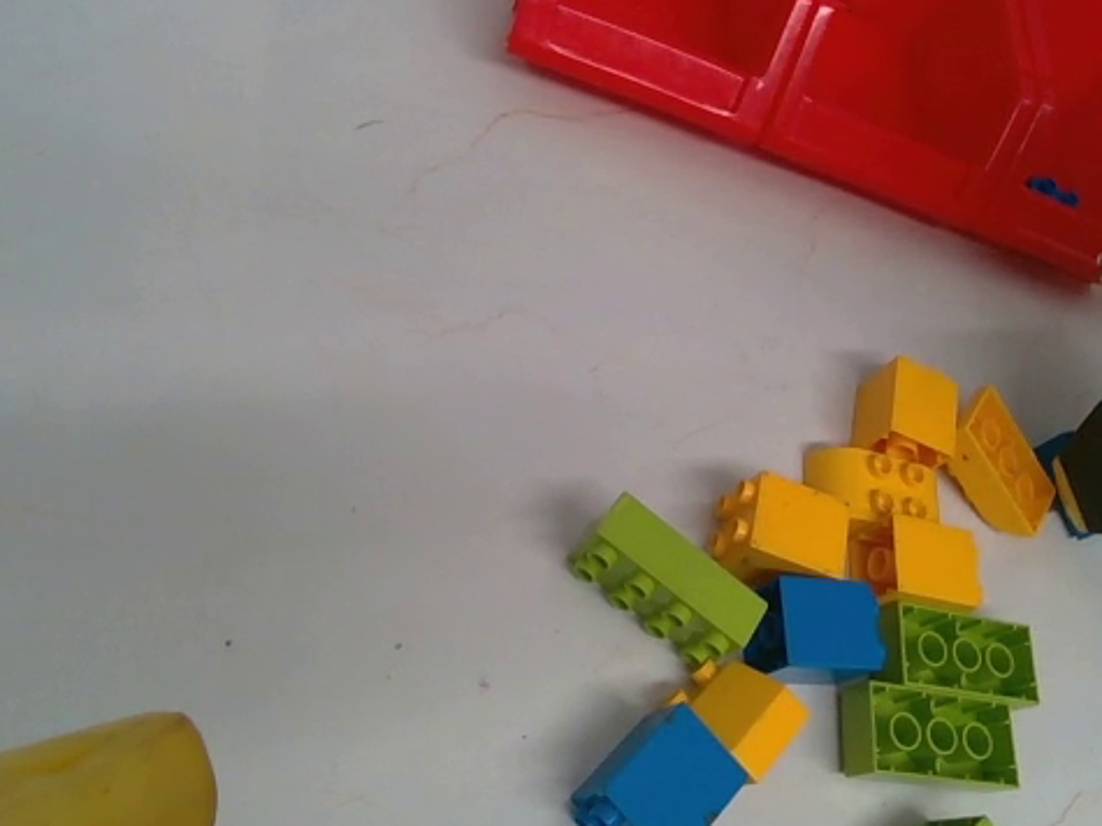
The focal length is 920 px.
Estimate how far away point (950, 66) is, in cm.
49.7
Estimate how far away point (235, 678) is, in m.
0.269
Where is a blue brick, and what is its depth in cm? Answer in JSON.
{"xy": [671, 778], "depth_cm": 27.4}
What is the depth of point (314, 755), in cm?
26.8
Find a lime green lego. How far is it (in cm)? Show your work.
Position in the image: (903, 732)
Edges: (926, 778), (932, 695)
Apparent size = √((932 - 926)² + (778 - 695)²) = 83 px
Physical size ≈ 2.9 cm
Distance from the camera = focal length · physical size / apparent size = 920 · 2.9 / 83 = 32.1 cm
